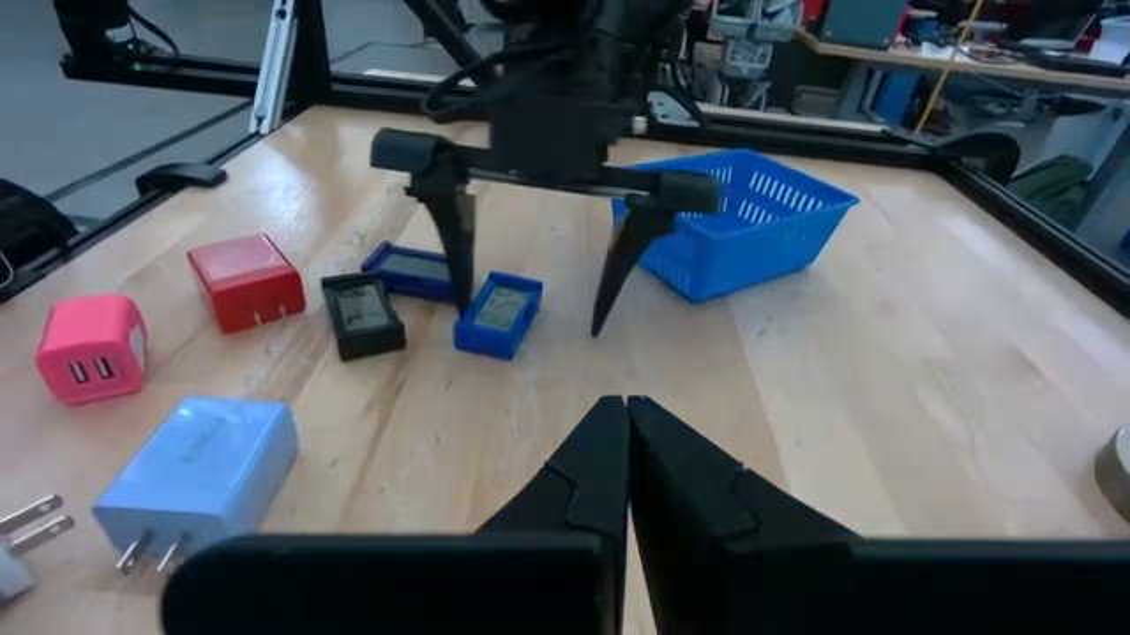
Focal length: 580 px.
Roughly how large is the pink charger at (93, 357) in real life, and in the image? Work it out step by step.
True size ≈ 4.9 cm
Endpoints: (81, 296), (101, 398)
Size in pixels = sqrt((101 - 81)^2 + (398 - 296)^2) = 104 px
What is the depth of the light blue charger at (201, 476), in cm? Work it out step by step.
True size ≈ 5.1 cm
Endpoints: (152, 435), (259, 525)
Size in pixels = sqrt((259 - 152)^2 + (525 - 435)^2) = 140 px
Depth = focal length * true size / size in pixels = 580 * 5.1 / 140 = 21.1 cm
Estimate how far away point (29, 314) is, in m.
0.305
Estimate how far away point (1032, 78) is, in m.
1.847
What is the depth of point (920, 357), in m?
0.351
